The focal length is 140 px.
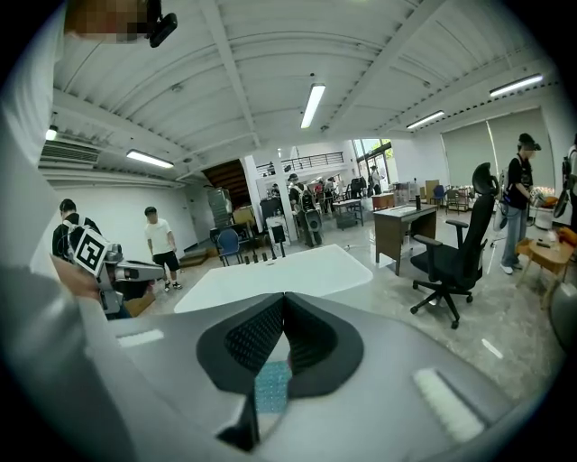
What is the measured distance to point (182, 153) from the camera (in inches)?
96.96

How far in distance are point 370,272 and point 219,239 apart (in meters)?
2.832

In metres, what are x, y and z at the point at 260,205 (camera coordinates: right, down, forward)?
(-0.727, -0.708, 4.028)

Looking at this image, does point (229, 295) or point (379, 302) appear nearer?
point (229, 295)

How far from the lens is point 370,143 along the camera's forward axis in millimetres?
4543

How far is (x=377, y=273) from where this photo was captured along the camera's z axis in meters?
1.559

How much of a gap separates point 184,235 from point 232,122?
159.12 inches

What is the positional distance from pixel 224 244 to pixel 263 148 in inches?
107.08

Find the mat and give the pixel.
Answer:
(271, 387)

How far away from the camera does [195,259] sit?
3540 mm

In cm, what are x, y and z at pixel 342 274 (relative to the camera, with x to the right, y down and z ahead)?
(40.5, 32.2, 88.7)

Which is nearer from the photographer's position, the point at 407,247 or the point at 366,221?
the point at 407,247

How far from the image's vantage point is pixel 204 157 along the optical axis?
3288 millimetres

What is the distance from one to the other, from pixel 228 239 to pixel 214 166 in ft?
8.781

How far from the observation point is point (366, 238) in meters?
2.740

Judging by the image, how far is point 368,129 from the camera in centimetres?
338.9

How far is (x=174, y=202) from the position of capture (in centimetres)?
398.2

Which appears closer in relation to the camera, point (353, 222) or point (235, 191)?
point (353, 222)
